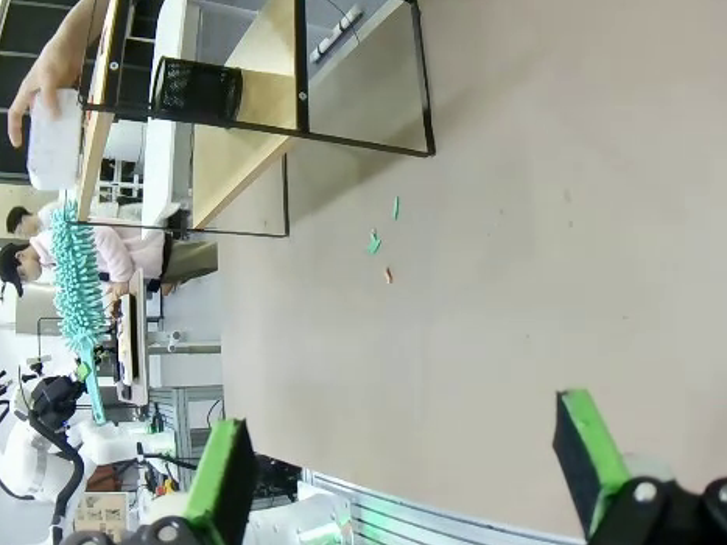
What's the depth of point <408, 287> in this frame?
Answer:
24.8 inches
Work out how far point <291, 42> is from the camera's viewpoint.
Answer:
20.8 inches
Give the depth of point <632, 270> relative to the camera.
Answer:
15.1 inches
Need depth of point <344, 234> from the camera.
Answer:
29.9 inches
